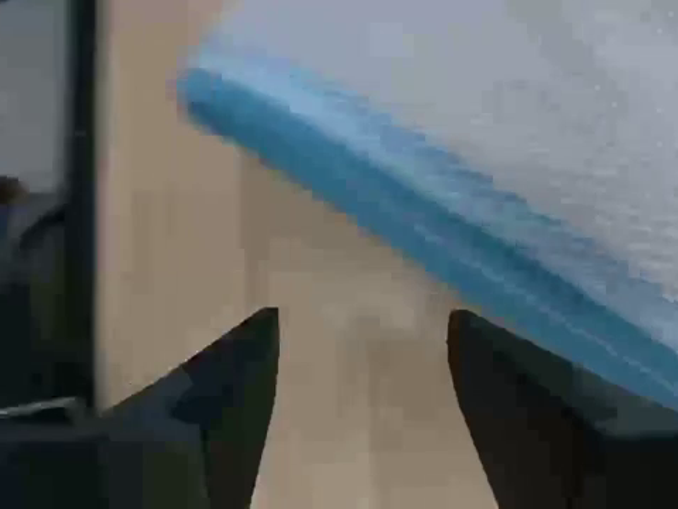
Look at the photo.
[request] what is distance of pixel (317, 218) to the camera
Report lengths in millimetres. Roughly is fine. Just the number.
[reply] 160
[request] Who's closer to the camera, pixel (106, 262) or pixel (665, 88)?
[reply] pixel (665, 88)
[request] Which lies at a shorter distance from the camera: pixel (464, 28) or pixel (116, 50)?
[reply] pixel (464, 28)
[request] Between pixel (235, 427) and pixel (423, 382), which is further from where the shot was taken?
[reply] pixel (423, 382)
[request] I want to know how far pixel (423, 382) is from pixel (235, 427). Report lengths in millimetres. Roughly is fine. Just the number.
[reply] 85
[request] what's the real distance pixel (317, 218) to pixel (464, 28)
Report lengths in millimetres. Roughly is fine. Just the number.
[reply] 78
